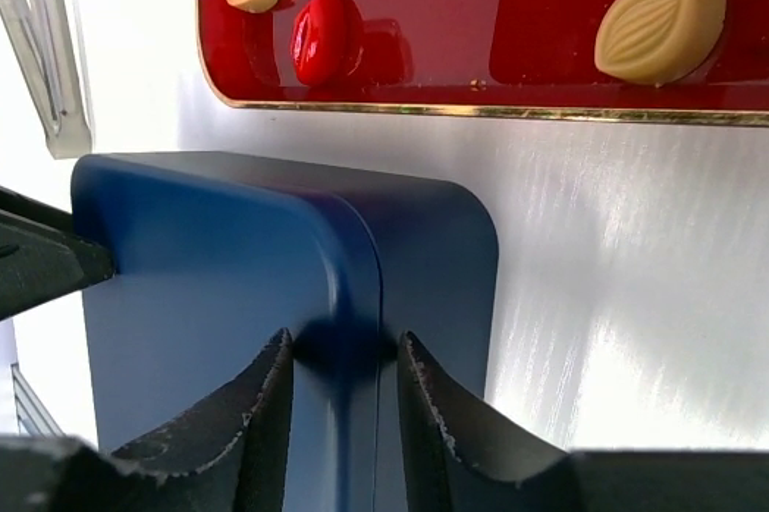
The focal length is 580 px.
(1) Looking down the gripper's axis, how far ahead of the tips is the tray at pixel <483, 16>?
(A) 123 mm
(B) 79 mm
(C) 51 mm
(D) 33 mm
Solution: B
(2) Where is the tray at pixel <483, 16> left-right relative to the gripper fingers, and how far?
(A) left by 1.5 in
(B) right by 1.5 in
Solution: B
